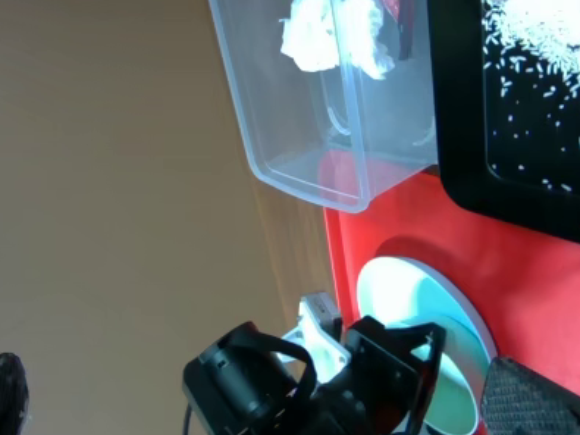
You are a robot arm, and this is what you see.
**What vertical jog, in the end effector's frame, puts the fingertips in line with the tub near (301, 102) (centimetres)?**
In the gripper's frame, the vertical correction needed to align with the tub near (301, 102) is 4.1 centimetres down.

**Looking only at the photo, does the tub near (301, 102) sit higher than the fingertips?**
Yes.

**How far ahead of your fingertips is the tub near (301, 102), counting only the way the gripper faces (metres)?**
0.431 metres along the approach axis.

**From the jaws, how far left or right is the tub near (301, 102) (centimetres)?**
Roughly 4.7 centimetres to the right for the tub near (301, 102).

